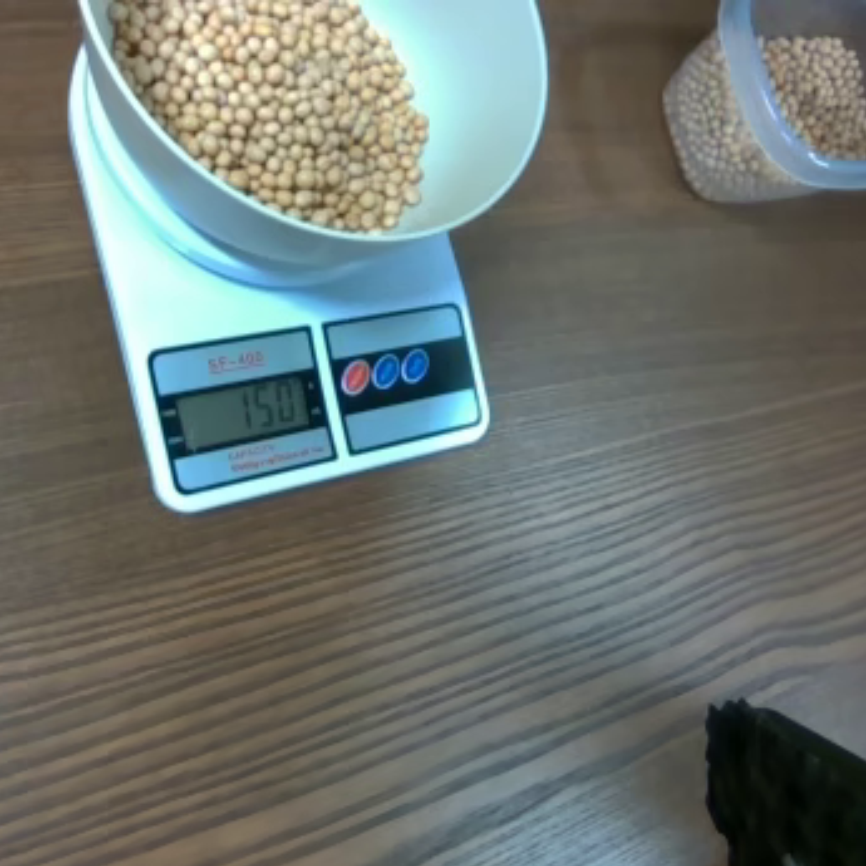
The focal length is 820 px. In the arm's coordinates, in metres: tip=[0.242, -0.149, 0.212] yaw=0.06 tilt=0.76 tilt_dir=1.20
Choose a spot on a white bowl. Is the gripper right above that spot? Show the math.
White bowl: pixel (468, 41)
Where the gripper would land: (122, 665)
Error right in the image ≈ 0.107 m
Error up in the image ≈ 0.240 m
Image right, in the arm's axes = (cos(yaw), sin(yaw)) = (cos(0.06), sin(0.06)) = (0.998, 0.060)
Image up, in the arm's axes = (-sin(yaw), cos(yaw)) = (-0.060, 0.998)
Move = error right · image right + error up · image up = 0.107 · (0.998, 0.060) + 0.240 · (-0.060, 0.998) = (0.092, 0.246) m
Goal = tip + move = (0.242, -0.149) + (0.092, 0.246) = (0.334, 0.097) m
Length of the move = √(0.092² + 0.246²) = 0.263 m
Lined up (within 0.02 m)? 0.263 ≥ 0.02, so no
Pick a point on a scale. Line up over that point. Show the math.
Scale: pixel (302, 367)
Where the gripper would land: (122, 665)
Error right in the image ≈ 0.059 m
Error up in the image ≈ 0.117 m
Image right, in the arm's axes = (cos(yaw), sin(yaw)) = (cos(0.06), sin(0.06)) = (0.998, 0.060)
Image up, in the arm's axes = (-sin(yaw), cos(yaw)) = (-0.060, 0.998)
Move = error right · image right + error up · image up = 0.059 · (0.998, 0.060) + 0.117 · (-0.060, 0.998) = (0.052, 0.120) m
Goal = tip + move = (0.242, -0.149) + (0.052, 0.120) = (0.294, -0.029) m
Length of the move = √(0.052² + 0.120²) = 0.131 m
Lined up already (within 0.02 m)? 0.131 ≥ 0.02, so no
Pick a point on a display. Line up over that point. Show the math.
Display: pixel (262, 410)
Where the gripper would land: (122, 665)
Error right in the image ≈ 0.044 m
Error up in the image ≈ 0.098 m
Image right, in the arm's axes = (cos(yaw), sin(yaw)) = (cos(0.06), sin(0.06)) = (0.998, 0.060)
Image up, in the arm's axes = (-sin(yaw), cos(yaw)) = (-0.060, 0.998)
Move = error right · image right + error up · image up = 0.044 · (0.998, 0.060) + 0.098 · (-0.060, 0.998) = (0.038, 0.100) m
Goal = tip + move = (0.242, -0.149) + (0.038, 0.100) = (0.280, -0.049) m
Length of the move = √(0.038² + 0.100²) = 0.107 m
Lined up already (within 0.02 m)? 0.107 ≥ 0.02, so no
